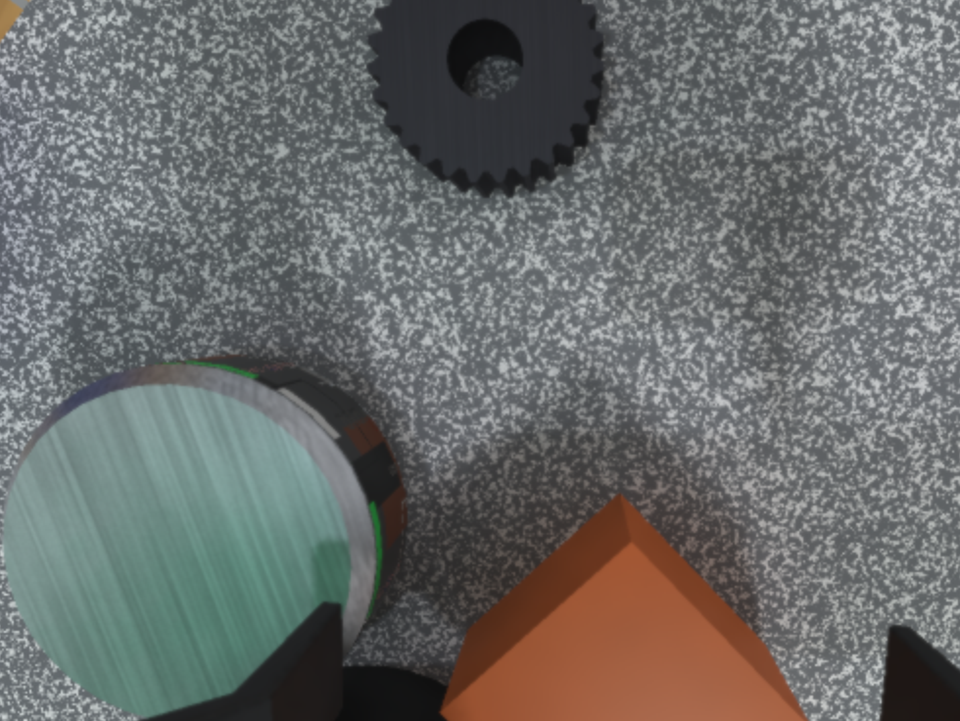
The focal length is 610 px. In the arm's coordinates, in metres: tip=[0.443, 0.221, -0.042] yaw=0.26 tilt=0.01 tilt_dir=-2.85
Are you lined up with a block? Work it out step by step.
Block: at (622, 690)
Spot straight below the gripper: (607, 630)
Error right in the image ≈ 0.004 m
Error up in the image ≈ -0.013 m
Image right, in the arm's axes = (cos(yaw), sin(yaw)) = (cos(0.26), sin(0.26)) = (0.966, 0.257)
Image up, in the arm's axes = (-sin(yaw), cos(yaw)) = (-0.257, 0.966)
Move = error right × image right + error up × image up = 0.004 × (0.966, 0.257) + (-0.013) × (-0.257, 0.966) = (0.007, -0.012) m
New position = tip + move = (0.443, 0.221) + (0.007, -0.012) = (0.450, 0.209) m
Distance to move = √(0.007² + (-0.012)²) = 0.014 m
Lined up (within 0.02 m)? 0.014 < 0.02, so yes
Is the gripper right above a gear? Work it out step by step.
Gear: at (471, 28)
Spot straight below the gripper: (607, 630)
Error right in the image ≈ -0.036 m
Error up in the image ≈ 0.131 m
Image right, in the arm's axes = (cos(yaw), sin(yaw)) = (cos(0.26), sin(0.26)) = (0.966, 0.257)
Image up, in the arm's axes = (-sin(yaw), cos(yaw)) = (-0.257, 0.966)
Move = error right × image right + error up × image up = -0.036 × (0.966, 0.257) + 0.131 × (-0.257, 0.966) = (-0.068, 0.117) m
New position = tip + move = (0.443, 0.221) + (-0.068, 0.117) = (0.375, 0.338) m
Distance to move = √((-0.068)² + 0.117²) = 0.135 m
Lined up (within 0.02 m)? 0.135 ≥ 0.02, so no
